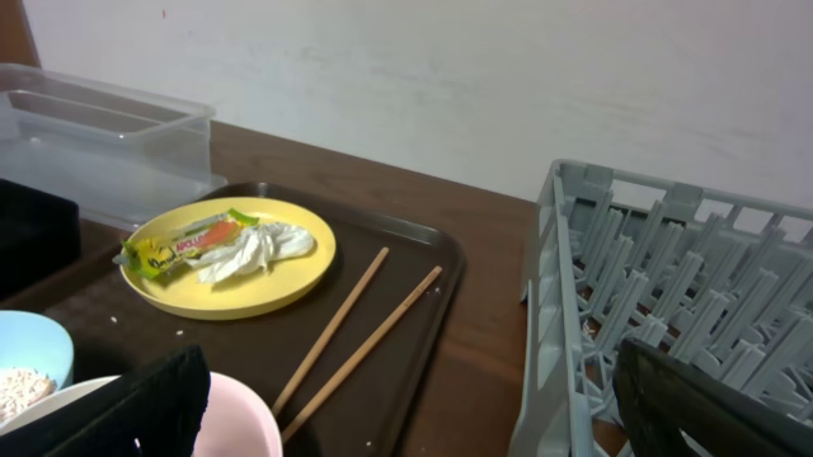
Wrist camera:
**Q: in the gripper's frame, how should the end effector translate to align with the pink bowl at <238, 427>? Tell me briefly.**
0.085 meters left and 0.109 meters down, roughly.

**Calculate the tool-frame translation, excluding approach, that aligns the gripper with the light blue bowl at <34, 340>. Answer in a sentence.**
Shift 0.223 meters left and 0.094 meters down.

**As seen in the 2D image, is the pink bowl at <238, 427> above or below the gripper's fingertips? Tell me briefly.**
The pink bowl at <238, 427> appears below the gripper's fingertips in the 2D image.

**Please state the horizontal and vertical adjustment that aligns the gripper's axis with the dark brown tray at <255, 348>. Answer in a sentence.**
Shift 0.110 meters left and 0.138 meters down.

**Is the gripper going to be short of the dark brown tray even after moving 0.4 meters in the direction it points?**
no

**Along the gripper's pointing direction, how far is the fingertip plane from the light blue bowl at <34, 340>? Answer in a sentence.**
I'd say 0.122 meters.

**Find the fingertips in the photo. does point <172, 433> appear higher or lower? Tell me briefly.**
Point <172, 433> is lower in the photo.

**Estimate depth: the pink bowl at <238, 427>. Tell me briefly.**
0.209 meters.

